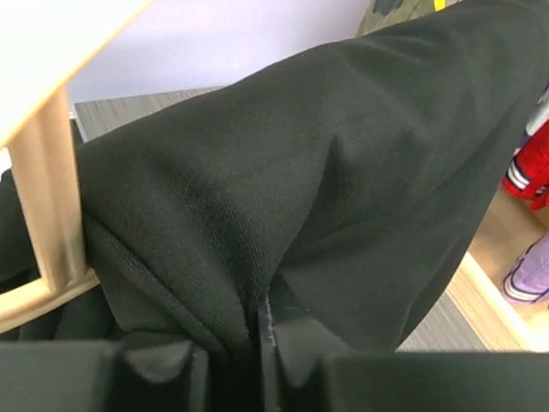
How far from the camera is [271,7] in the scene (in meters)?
0.658

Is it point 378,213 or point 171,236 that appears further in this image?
point 378,213

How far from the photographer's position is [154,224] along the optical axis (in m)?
0.104

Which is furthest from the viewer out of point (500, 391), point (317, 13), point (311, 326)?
point (317, 13)

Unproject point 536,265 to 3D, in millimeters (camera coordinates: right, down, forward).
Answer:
(251, 57, 500)

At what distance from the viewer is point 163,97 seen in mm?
664

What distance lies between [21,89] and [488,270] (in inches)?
25.02

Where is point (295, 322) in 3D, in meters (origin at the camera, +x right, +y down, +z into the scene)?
(0.004, 0.022, 0.096)

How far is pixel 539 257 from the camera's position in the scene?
0.497 metres

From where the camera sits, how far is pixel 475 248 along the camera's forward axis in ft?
2.100

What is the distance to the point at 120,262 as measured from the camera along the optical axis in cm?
9.9

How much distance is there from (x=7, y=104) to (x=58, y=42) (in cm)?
1.0

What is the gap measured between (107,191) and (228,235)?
27 mm

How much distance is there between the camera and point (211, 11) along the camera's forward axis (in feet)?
2.030

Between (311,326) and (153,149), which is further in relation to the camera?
(153,149)

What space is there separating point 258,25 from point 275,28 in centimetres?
2.8

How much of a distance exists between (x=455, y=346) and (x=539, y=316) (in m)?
0.132

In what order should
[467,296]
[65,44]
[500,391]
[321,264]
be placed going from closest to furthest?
[500,391] < [65,44] < [321,264] < [467,296]

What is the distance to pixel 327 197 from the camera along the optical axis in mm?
146

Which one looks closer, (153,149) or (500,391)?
(500,391)

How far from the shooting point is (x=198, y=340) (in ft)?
0.302

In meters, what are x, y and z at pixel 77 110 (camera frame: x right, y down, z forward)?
(-0.238, -0.116, 0.606)

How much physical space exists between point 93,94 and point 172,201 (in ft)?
1.901
